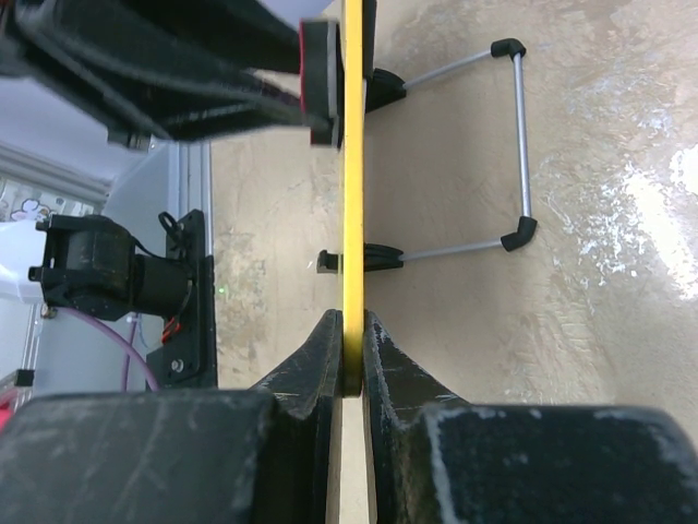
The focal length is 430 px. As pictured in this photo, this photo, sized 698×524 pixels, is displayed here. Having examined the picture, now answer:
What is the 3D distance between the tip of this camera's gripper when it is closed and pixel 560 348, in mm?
153

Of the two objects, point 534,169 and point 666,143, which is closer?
point 666,143

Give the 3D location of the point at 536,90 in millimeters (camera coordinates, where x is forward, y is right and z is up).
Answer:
(290, 122, 122)

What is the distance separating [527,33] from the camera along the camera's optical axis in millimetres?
305

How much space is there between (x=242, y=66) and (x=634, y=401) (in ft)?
0.852

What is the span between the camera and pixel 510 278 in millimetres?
271

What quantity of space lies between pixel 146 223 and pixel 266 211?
265mm

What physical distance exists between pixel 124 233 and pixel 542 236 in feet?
1.221

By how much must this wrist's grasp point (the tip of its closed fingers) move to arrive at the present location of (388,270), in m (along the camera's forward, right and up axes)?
(0.183, 0.025, 0.017)

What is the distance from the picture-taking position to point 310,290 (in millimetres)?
380

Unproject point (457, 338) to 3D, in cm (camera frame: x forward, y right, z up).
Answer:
(28.4, 6.6, -4.6)

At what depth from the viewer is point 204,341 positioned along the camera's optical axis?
1.484ft

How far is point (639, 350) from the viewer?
22.0cm

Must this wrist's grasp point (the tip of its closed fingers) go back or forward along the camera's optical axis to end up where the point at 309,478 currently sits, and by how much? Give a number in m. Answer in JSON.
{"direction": "back", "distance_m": 0.095}

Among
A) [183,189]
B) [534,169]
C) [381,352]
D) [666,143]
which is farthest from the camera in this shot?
[183,189]

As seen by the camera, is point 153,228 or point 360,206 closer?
point 360,206

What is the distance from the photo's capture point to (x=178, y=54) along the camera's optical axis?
159 mm

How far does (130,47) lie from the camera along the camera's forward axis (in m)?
0.145

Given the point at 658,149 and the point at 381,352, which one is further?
the point at 658,149

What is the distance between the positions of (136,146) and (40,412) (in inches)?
7.96

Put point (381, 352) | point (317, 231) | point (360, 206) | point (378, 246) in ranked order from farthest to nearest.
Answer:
point (317, 231) > point (378, 246) > point (360, 206) > point (381, 352)

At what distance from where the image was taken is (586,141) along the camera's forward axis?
26.2cm

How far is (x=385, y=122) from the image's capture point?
0.371m

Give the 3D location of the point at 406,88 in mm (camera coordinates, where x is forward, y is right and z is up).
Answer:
(364, 41, 153)

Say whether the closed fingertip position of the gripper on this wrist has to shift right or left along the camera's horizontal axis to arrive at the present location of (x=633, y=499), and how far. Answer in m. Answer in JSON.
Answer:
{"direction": "right", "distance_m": 0.021}

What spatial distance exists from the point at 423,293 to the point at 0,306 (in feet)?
2.617

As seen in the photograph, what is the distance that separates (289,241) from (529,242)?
0.225 meters
